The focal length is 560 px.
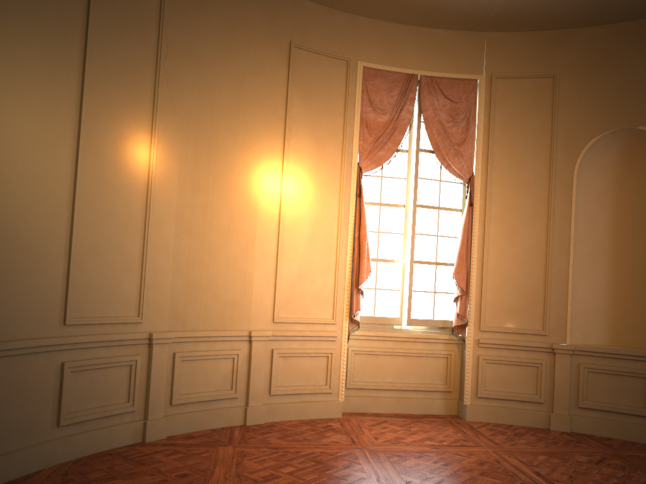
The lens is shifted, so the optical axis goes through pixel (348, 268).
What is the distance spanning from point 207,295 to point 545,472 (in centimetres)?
319

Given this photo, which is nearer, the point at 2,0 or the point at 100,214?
the point at 2,0

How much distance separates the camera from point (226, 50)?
5.16m

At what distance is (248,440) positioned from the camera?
4753mm

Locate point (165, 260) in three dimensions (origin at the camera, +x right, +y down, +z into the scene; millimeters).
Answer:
(-1547, -61, 4722)

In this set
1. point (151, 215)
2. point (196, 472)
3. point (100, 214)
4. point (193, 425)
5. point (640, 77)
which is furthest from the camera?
point (640, 77)

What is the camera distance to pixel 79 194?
157 inches

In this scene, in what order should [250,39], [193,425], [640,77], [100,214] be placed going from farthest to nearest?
[640,77] > [250,39] > [193,425] > [100,214]

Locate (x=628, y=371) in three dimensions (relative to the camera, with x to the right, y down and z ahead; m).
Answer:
(2.77, 1.03, 5.55)

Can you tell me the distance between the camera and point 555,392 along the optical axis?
5796 millimetres

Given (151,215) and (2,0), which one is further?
(151,215)

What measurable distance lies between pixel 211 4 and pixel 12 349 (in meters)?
3.38

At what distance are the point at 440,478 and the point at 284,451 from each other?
1.27 metres

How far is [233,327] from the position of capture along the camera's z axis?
5.24 metres

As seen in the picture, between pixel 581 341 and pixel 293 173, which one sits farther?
pixel 581 341

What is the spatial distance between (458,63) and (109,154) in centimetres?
384

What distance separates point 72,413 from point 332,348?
8.39ft

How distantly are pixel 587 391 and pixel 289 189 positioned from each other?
144 inches

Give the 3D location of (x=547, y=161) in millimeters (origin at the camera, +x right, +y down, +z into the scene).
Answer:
(2132, -1145, 5991)

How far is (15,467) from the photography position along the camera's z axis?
11.7 ft

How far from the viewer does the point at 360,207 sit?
234 inches

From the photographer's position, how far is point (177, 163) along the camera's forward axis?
4795mm

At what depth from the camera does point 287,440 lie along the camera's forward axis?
15.8 ft
